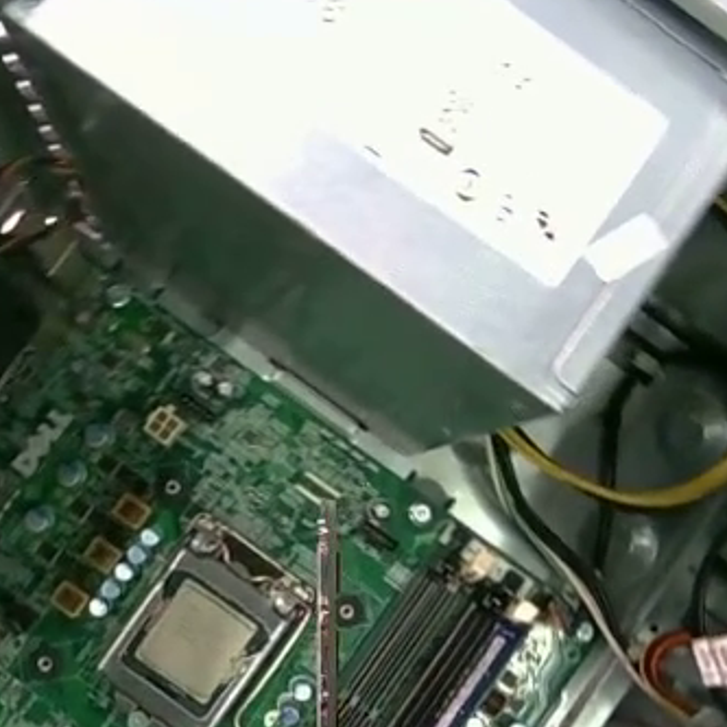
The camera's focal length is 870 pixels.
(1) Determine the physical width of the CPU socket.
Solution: It measures about 66mm.
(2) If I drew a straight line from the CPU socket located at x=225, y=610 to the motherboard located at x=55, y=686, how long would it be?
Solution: Approximately 65mm.
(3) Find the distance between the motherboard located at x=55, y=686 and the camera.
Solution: Estimated at 301mm.
